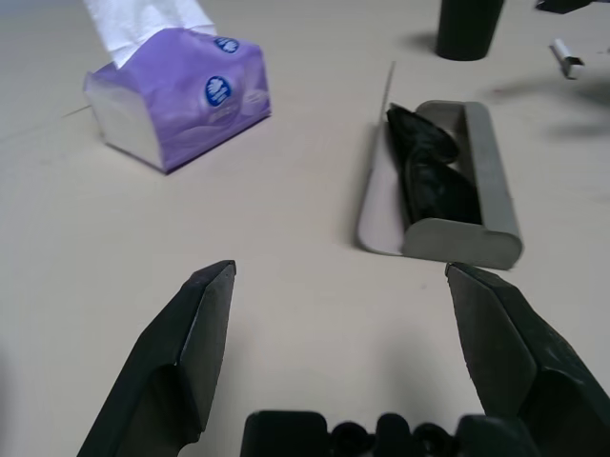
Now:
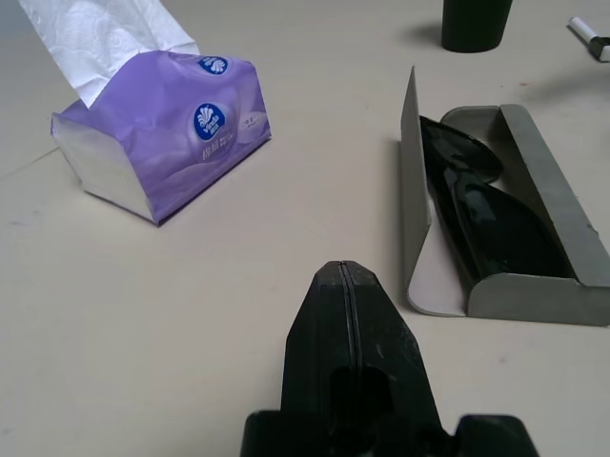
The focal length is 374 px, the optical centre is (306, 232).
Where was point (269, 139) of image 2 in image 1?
[269, 116]
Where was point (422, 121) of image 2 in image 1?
[398, 109]
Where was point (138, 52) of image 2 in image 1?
[165, 27]
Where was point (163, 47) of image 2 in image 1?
[186, 25]
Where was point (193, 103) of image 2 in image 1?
[207, 74]
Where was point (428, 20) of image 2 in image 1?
[427, 30]
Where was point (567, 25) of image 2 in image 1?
[550, 45]
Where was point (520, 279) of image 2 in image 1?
[442, 223]
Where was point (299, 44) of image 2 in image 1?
[310, 39]
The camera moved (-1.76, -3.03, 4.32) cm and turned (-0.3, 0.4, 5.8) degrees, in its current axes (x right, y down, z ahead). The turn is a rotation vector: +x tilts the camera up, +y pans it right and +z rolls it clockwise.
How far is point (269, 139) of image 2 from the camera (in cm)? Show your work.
Same point in image 1: (269, 116)
Lens distortion: small
With the camera's turn undone = (269, 116) rotated by (0.3, -0.4, -5.8) degrees = (255, 118)
Shift in y = 118 - 139 = -21 px
Pixels from centre = 118 - 232 = -114 px
Depth = (focal length * move down - pixels from centre * move ahead) / shift = (374 * (-3.03) - (-114) * 4.32) / (-21) = (-1133.22 - (-492.48)) / (-21) = -640.74 / (-21) = 30.5 cm
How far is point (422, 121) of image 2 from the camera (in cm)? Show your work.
Same point in image 1: (398, 109)
Lens distortion: small
With the camera's turn undone = (398, 109) rotated by (0.3, -0.4, -5.8) degrees = (382, 98)
Shift in x = 382 - 422 = -40 px
Pixels from centre = 382 - 306 = 76 px
Depth = (focal length * move right - pixels from centre * move ahead) / shift = (374 * (-1.76) - 76 * 4.32) / (-40) = (-658.24 - 328.32) / (-40) = -986.56 / (-40) = 24.7 cm
